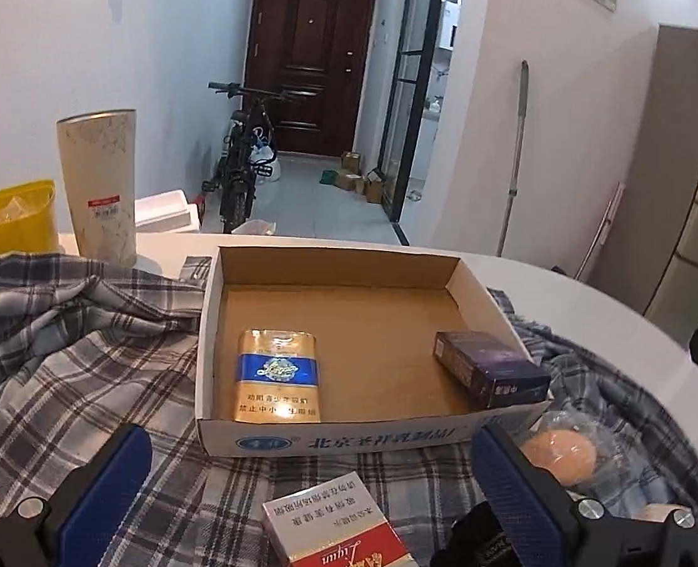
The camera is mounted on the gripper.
Question: What's the range from the camera to the wrapped beige ball at pixel (x=565, y=456)? Write numbers in words.
Answer: Twenty centimetres

Question: What's the depth to the gold-and-blue cigarette pack at pixel (x=277, y=375)? Write numbers in words.
Answer: Twenty-four centimetres

Question: Next: the spot at pixel (x=160, y=559) or the tall beige tumbler at pixel (x=99, y=182), which is closer to the camera?
Answer: The spot at pixel (x=160, y=559)

Question: At what distance from the camera does the dark blue pack at pixel (x=490, y=369) appear? Write numbers in words.
Answer: Twenty-four centimetres

